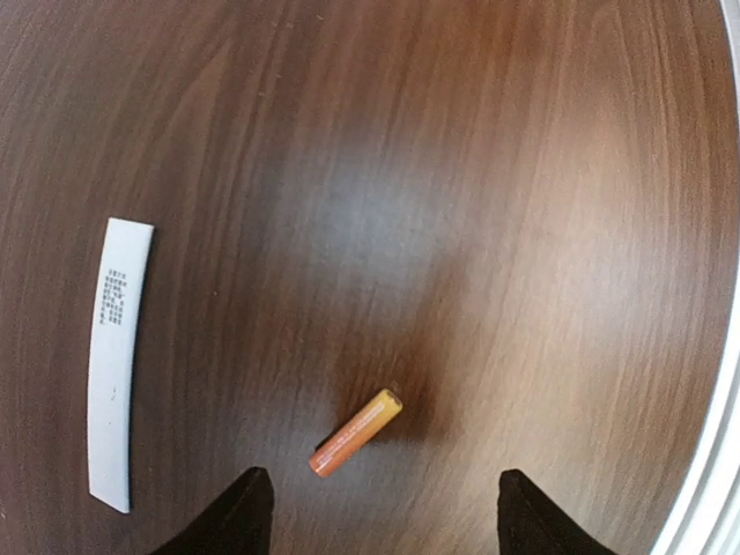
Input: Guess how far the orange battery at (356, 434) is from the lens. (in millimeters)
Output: Roughly 139mm from the viewpoint.
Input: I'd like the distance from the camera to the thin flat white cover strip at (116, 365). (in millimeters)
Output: Its depth is about 153mm.
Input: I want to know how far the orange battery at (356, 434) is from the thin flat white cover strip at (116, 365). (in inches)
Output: About 4.7in apart.
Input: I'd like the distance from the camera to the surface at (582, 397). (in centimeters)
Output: 14.1cm.
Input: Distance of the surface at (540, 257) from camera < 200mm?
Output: Yes.
